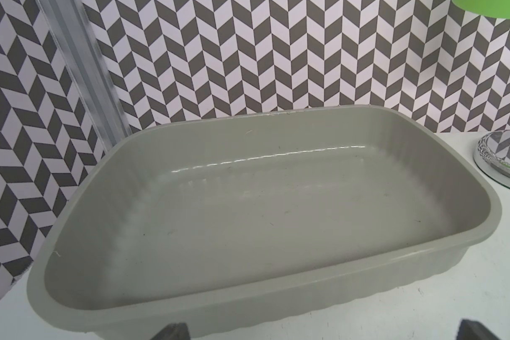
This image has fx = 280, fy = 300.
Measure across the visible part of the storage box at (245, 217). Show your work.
True size ≈ 35.1 cm
Edge pixels: (34, 261), (474, 170)
Apparent size = √((474 − 34)² + (261 − 170)²) = 449 px
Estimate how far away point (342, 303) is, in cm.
22.2
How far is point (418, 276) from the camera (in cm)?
23.1
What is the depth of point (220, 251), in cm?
26.2
